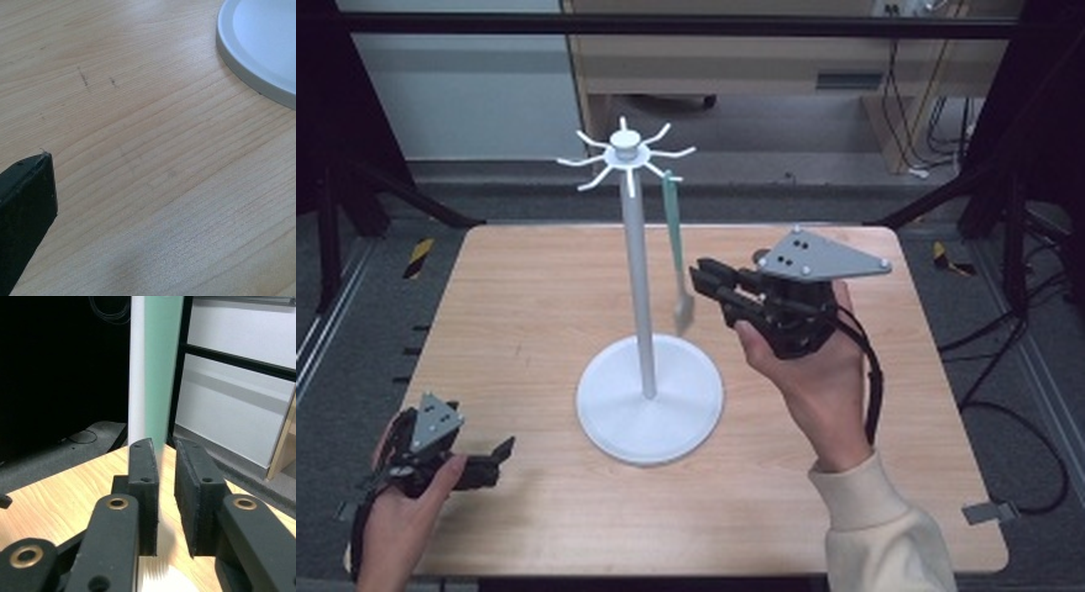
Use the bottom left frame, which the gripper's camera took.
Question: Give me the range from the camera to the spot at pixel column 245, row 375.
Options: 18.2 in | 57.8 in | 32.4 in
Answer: 57.8 in

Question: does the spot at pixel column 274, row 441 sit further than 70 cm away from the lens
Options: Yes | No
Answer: Yes

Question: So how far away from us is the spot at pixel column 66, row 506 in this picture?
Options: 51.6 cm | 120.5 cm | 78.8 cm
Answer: 51.6 cm

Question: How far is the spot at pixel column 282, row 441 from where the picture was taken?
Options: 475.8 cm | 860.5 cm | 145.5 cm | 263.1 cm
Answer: 145.5 cm

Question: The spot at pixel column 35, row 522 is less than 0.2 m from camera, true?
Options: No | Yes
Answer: No

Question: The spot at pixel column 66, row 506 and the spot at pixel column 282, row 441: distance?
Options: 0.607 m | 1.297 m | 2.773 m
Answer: 1.297 m

